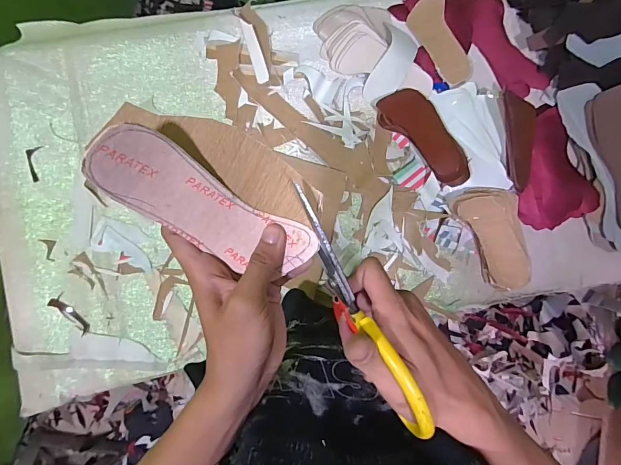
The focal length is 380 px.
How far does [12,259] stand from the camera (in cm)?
64.5

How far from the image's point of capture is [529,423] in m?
1.45

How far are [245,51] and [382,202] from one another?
36.5 centimetres

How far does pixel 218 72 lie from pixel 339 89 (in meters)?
0.22

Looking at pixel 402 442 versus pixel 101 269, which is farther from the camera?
pixel 101 269

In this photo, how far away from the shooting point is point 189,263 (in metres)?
0.28

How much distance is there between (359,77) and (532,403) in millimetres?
1413

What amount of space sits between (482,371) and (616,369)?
15.98 inches

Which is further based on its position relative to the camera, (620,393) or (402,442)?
(620,393)

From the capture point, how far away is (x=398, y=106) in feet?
2.09

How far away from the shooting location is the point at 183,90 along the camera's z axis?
66.0cm

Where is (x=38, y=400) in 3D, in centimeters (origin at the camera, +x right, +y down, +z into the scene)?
(-44.2, 27.0, 64.2)

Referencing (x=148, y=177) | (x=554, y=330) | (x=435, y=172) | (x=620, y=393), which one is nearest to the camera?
(x=148, y=177)

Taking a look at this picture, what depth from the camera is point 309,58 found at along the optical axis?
2.169 ft

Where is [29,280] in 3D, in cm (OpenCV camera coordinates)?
(-46.8, 7.8, 64.5)

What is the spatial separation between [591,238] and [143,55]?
864mm

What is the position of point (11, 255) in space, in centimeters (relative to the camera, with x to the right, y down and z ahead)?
(-50.0, 3.6, 64.5)

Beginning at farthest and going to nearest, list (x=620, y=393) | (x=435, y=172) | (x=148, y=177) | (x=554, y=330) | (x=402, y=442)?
1. (x=554, y=330)
2. (x=620, y=393)
3. (x=435, y=172)
4. (x=402, y=442)
5. (x=148, y=177)

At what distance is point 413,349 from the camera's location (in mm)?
270

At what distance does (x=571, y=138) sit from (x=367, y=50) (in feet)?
1.32

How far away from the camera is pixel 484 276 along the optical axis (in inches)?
26.48

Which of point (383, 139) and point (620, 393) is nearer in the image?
point (383, 139)

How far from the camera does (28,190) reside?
641 millimetres
